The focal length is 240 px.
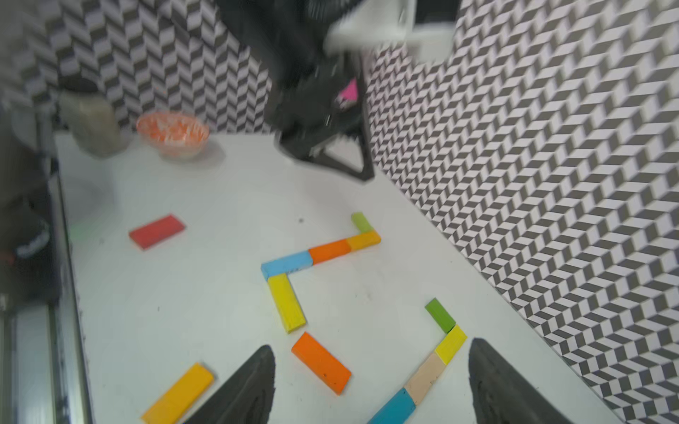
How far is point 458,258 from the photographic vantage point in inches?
25.34

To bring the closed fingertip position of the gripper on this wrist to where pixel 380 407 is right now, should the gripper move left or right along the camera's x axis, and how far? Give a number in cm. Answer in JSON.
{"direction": "right", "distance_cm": 3.5}

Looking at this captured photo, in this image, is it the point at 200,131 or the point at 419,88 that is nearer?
the point at 200,131

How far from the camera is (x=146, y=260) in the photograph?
1.142 feet

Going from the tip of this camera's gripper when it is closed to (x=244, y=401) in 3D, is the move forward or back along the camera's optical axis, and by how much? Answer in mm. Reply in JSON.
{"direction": "back", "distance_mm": 22}

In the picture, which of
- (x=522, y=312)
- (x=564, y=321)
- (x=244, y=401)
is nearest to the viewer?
(x=244, y=401)

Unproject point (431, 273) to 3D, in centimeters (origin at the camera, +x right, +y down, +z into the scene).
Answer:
(19.1, 12.1, 57.4)

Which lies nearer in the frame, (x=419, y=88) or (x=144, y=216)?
(x=144, y=216)

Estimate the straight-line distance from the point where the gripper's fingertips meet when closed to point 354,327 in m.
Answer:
0.338

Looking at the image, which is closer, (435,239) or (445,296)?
(445,296)

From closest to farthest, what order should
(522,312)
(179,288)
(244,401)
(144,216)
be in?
(244,401)
(179,288)
(144,216)
(522,312)

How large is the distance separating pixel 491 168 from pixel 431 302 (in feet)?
1.081

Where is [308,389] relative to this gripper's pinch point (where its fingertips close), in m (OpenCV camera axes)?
(-0.065, 0.165, 0.228)

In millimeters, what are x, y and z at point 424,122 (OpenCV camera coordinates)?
(202, -254, 667)

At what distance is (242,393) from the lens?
0.071 meters

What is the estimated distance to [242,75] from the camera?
0.617m

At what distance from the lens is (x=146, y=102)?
0.533m

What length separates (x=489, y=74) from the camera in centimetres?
53.1

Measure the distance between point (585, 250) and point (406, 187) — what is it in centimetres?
42.9

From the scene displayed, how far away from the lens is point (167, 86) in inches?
21.16

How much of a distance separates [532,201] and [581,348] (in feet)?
1.008

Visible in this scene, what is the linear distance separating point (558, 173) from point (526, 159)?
63mm

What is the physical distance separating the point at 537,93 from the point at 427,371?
54.0 centimetres

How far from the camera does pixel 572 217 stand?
1.587ft

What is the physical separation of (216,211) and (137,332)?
0.218 metres

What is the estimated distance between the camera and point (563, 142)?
0.467m

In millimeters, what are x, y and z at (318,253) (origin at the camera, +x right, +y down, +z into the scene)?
(-68, 64, 474)
